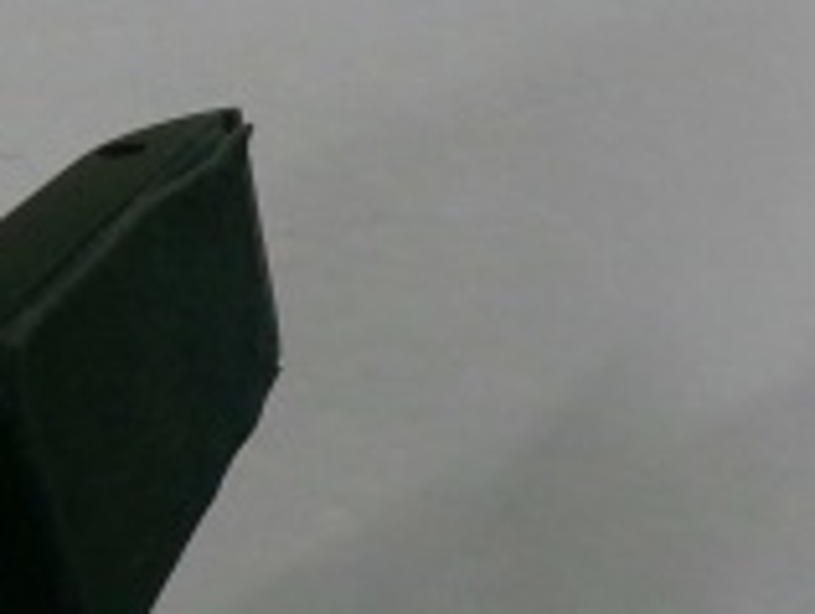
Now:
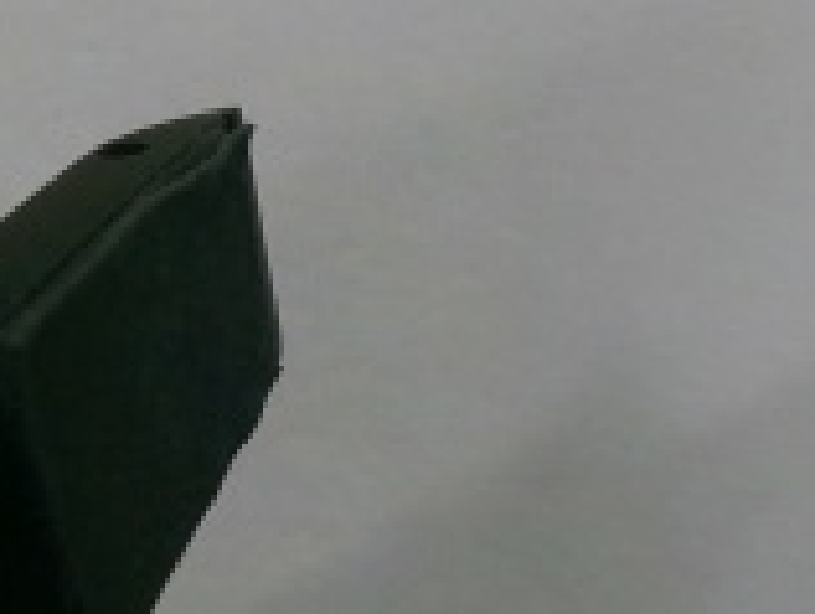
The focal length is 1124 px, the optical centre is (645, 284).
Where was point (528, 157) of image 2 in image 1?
[558, 134]
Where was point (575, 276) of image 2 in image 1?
[606, 253]
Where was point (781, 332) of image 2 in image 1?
[813, 310]
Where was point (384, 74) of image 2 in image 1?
[413, 52]
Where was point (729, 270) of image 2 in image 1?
[761, 248]
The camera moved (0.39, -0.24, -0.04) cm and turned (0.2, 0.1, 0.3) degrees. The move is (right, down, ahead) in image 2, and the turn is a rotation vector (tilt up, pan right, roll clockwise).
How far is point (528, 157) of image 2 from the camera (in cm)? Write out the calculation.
Match in image 1: (558, 134)
Lens distortion: small
With the camera's turn undone = (558, 134) rotated by (-0.2, -0.1, -0.3) degrees = (555, 138)
Disparity in x = 555 - 528 = 27 px
Pixels from centre = 555 - 645 = -90 px
Depth = (focal length * move right - pixels from centre * move ahead) / disparity = (1124 * 0.39 - (-90) * (-0.04)) / 27 = (438.36 - 3.6) / 27 = 434.76 / 27 = 16.1 cm
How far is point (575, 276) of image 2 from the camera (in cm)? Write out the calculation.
Match in image 1: (606, 253)
Lens distortion: small
With the camera's turn undone = (606, 253) rotated by (-0.2, -0.1, -0.3) degrees = (604, 257)
Disparity in x = 604 - 575 = 29 px
Pixels from centre = 604 - 645 = -41 px
Depth = (focal length * move right - pixels from centre * move ahead) / disparity = (1124 * 0.39 - (-41) * (-0.04)) / 29 = (438.36 - 1.64) / 29 = 436.72 / 29 = 15.1 cm
